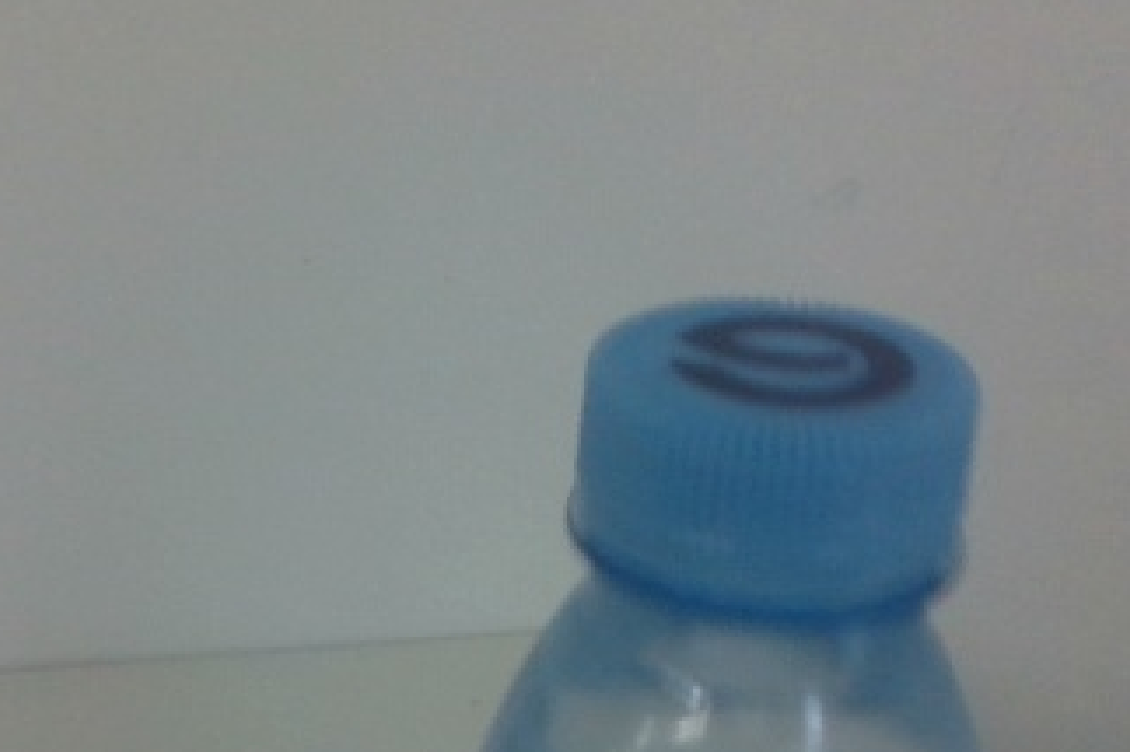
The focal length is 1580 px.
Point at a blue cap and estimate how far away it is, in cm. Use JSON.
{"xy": [778, 414], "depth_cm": 38.5}
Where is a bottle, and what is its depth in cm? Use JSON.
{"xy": [746, 732], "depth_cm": 37.7}
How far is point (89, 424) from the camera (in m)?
0.36
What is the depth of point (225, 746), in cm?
36.4
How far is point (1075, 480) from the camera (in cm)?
40.4
